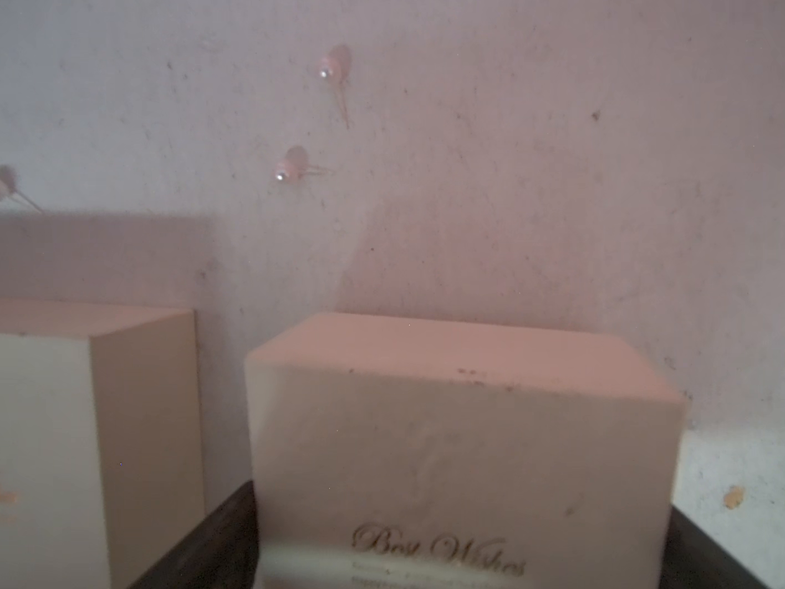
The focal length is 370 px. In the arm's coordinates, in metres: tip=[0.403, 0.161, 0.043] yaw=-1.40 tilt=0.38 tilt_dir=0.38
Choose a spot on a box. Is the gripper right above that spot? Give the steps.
Box: pixel (463, 539)
Going straight down, the gripper lands at: (446, 503)
Error right in the image ≈ 0.005 m
Error up in the image ≈ 0.003 m
Image right, in the arm's axes = (cos(yaw), sin(yaw)) = (cos(-1.40), sin(-1.40)) = (0.170, -0.985)
Image up, in the arm's axes = (-sin(yaw), cos(yaw)) = (0.985, 0.170)
Move = error right * image right + error up * image up = 0.005 * (0.170, -0.985) + 0.003 * (0.985, 0.170) = (0.004, -0.004) m
New position = tip + move = (0.403, 0.161) + (0.004, -0.004) = (0.407, 0.157) m
Length of the move = sqrt(0.004^2 + (-0.004)^2) = 0.006 m
Lined up (within 0.02 m)? 0.006 < 0.02, so yes
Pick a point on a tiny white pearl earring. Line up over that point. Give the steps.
Tiny white pearl earring: pixel (334, 68)
Going straight down, the gripper lands at: (446, 503)
Error right in the image ≈ -0.036 m
Error up in the image ≈ 0.110 m
Image right, in the arm's axes = (cos(yaw), sin(yaw)) = (cos(-1.40), sin(-1.40)) = (0.170, -0.985)
Image up, in the arm's axes = (-sin(yaw), cos(yaw)) = (0.985, 0.170)
Move = error right * image right + error up * image up = -0.036 * (0.170, -0.985) + 0.110 * (0.985, 0.170) = (0.102, 0.054) m
New position = tip + move = (0.403, 0.161) + (0.102, 0.054) = (0.505, 0.215) m
Length of the move = sqrt(0.102^2 + 0.054^2) = 0.115 m
Already lined up (within 0.02 m)? 0.115 >= 0.02, so no
